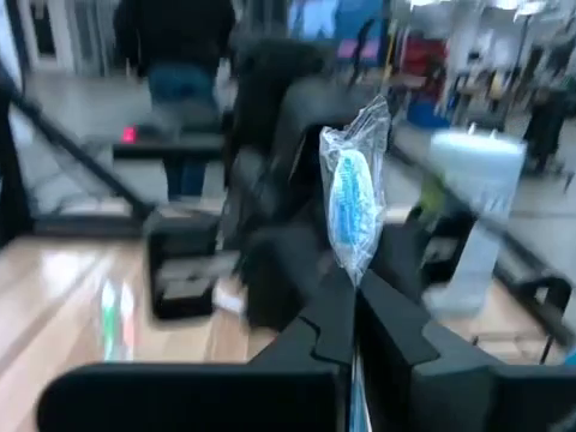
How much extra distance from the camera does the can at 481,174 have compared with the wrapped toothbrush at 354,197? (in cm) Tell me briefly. Looks like 29.4cm.
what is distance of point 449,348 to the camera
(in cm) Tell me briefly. The depth is 6.0cm.
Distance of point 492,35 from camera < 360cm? No.
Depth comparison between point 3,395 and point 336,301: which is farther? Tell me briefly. Point 3,395 is the more distant one.
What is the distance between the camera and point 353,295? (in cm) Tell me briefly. Roughly 8.4cm from the viewpoint.
